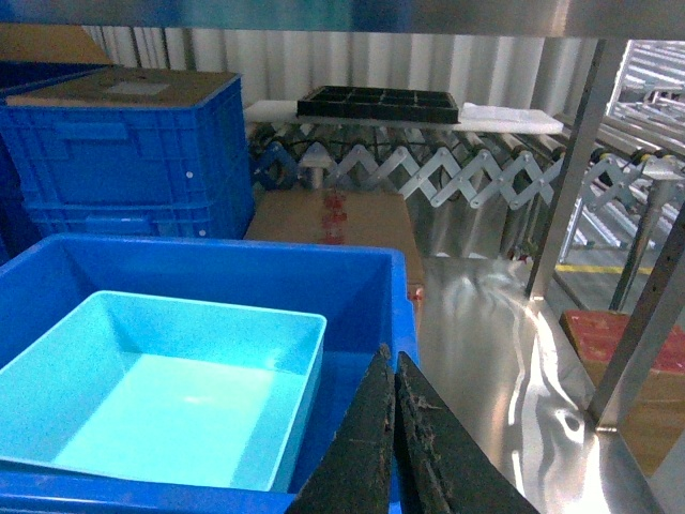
Between the brown carton at column 337, row 220 and the conveyor at column 428, row 172, the more distant from the lens is the conveyor.
Pixel column 334, row 108 lies at roughly 126.2 cm from the camera.
The conveyor at column 428, row 172 and the brown carton at column 337, row 220 are 33.2 cm apart.
Given the tray at column 377, row 104 and pixel column 352, row 203, the farther one from the lens is the tray at column 377, row 104.
Of pixel column 113, row 133 and pixel column 278, row 51, the one nearer the lens is pixel column 113, row 133.
Measured from the camera, pixel column 92, row 285 is 60.8 cm away.
The distance from the camera to pixel column 188, row 334 is 58.0 cm.
